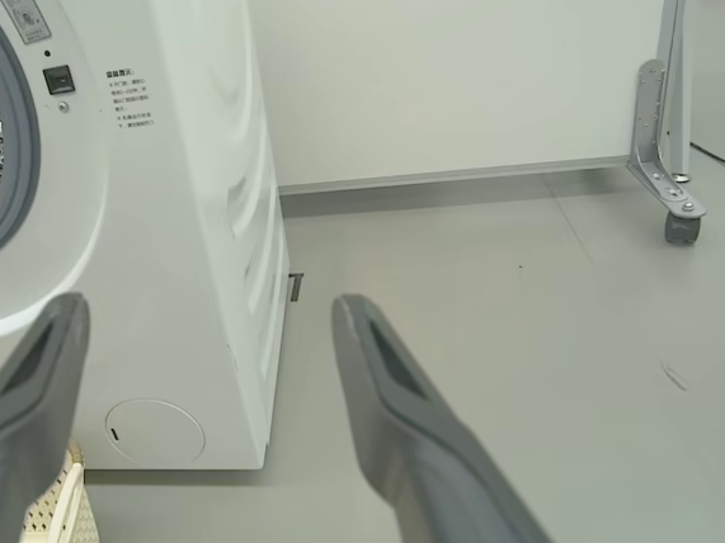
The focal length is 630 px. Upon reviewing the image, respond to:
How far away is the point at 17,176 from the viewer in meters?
0.46

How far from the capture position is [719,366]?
806 mm

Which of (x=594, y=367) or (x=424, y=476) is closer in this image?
(x=424, y=476)

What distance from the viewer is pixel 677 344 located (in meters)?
0.84

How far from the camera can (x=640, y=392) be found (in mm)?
772

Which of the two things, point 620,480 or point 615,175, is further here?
point 615,175

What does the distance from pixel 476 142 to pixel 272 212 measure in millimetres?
403

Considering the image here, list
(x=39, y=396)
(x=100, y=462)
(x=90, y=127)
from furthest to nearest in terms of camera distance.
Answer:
(x=100, y=462) → (x=90, y=127) → (x=39, y=396)

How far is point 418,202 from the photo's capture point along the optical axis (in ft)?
3.90

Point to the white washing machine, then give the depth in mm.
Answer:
(187,182), 454 mm

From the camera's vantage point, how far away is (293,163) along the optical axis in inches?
42.51

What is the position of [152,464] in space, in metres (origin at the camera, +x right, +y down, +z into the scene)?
(-0.213, 0.203, 0.629)

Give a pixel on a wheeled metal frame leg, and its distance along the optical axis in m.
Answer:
(668, 182), 1.056 m

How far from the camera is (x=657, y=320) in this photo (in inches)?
34.63

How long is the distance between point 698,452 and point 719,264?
1.182ft

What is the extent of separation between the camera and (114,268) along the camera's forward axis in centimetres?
49.1

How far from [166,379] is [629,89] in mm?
817

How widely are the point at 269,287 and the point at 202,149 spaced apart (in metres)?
0.31

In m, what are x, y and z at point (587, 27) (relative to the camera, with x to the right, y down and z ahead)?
(0.306, -0.345, 0.976)
